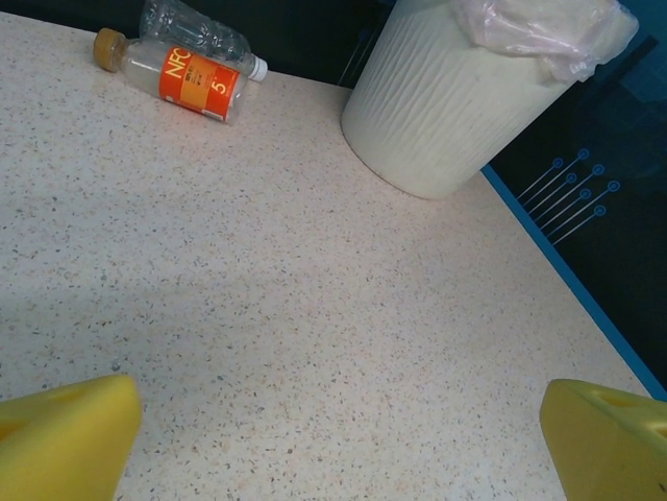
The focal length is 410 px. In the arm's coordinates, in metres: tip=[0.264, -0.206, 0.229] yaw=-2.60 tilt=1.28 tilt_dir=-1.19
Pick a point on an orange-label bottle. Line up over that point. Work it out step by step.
Orange-label bottle: pixel (195, 82)
Spot straight below the gripper: below the image
Offset right in the image ≈ -0.093 m
Offset up in the image ≈ 0.386 m
Image right, in the arm's axes = (cos(yaw), sin(yaw)) = (cos(-2.60), sin(-2.60)) = (-0.857, -0.516)
Image up, in the arm's axes = (-sin(yaw), cos(yaw)) = (0.516, -0.857)
Move = offset right × image right + offset up × image up = -0.093 × (-0.857, -0.516) + 0.386 × (0.516, -0.857) = (0.279, -0.283) m
New position = tip + move = (0.264, -0.206) + (0.279, -0.283) = (0.543, -0.489) m
Length of the move = √(0.279² + (-0.283)²) = 0.397 m
Lined up already (within 0.02 m)? 0.397 ≥ 0.02, so no
